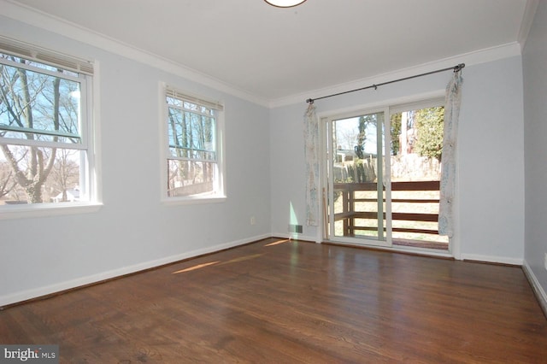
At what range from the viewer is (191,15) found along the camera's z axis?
8.51ft

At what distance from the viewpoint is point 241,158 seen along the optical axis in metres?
4.69

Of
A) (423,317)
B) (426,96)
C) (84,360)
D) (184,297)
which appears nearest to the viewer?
(84,360)

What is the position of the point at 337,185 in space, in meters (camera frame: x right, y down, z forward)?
(1.06, 0.06, 4.65)

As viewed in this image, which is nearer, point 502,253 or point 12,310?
point 12,310

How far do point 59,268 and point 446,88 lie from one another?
476cm

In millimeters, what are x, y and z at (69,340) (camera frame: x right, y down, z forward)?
(-1305, 1015, 1781)

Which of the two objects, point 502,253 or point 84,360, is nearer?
point 84,360

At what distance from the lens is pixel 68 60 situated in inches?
107

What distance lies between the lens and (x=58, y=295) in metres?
2.53

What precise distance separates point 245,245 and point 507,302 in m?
3.32

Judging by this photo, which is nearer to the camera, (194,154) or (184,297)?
(184,297)

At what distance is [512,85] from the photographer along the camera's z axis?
3203mm

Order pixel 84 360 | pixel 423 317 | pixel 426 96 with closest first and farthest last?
pixel 84 360
pixel 423 317
pixel 426 96

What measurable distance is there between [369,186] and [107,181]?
11.5 feet

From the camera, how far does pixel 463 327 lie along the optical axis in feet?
6.11

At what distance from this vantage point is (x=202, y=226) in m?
3.99

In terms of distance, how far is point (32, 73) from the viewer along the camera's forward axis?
8.39 ft

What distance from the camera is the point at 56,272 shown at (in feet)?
8.45

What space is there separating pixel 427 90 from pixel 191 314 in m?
3.86

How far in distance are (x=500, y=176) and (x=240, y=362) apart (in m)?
3.50

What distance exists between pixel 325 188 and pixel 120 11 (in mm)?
3553

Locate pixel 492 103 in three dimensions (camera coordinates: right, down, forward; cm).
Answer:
(261, -93, 331)
